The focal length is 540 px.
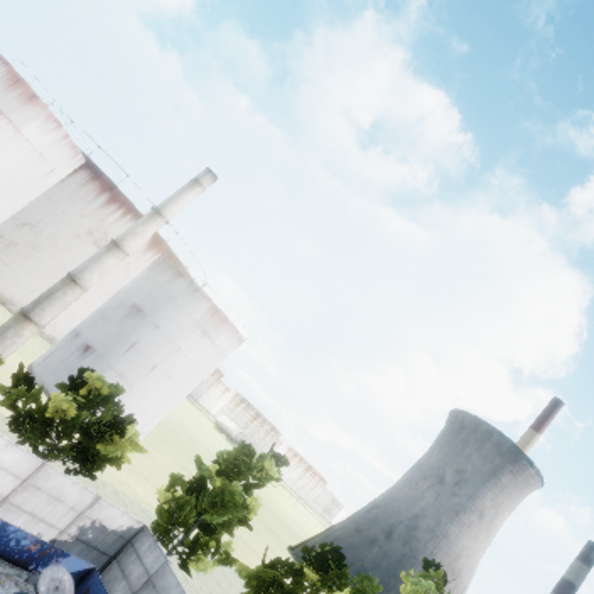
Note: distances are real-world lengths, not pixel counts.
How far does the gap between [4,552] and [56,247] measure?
236 feet

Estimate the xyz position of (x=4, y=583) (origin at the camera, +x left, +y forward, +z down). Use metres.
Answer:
(9.19, 18.25, 9.28)

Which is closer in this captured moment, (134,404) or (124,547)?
(124,547)

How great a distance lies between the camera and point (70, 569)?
21.0m

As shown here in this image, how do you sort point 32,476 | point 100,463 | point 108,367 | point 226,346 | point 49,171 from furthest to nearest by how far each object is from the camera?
point 226,346 → point 108,367 → point 49,171 → point 100,463 → point 32,476

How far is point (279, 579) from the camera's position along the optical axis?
875 inches

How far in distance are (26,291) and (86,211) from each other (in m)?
14.2

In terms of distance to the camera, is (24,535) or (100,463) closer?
(24,535)

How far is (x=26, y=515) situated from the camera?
22670 millimetres

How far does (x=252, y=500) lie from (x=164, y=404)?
32.8 metres

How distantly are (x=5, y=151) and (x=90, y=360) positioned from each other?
64.9 ft

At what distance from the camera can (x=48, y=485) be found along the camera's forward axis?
22818mm

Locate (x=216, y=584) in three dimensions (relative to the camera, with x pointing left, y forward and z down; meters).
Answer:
(6.15, 42.65, 23.08)

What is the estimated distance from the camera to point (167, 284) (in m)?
58.6

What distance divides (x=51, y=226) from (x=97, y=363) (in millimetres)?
37232

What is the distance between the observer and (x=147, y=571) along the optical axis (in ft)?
77.6

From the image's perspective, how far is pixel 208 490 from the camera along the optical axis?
28.2 metres

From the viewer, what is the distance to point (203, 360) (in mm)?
59504

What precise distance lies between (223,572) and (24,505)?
1192 inches

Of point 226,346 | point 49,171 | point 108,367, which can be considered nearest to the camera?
point 49,171

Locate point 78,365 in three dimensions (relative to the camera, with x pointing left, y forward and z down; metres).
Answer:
(20.47, 55.68, 6.99)

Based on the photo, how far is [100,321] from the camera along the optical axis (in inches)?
2286

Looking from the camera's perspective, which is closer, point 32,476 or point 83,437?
point 32,476
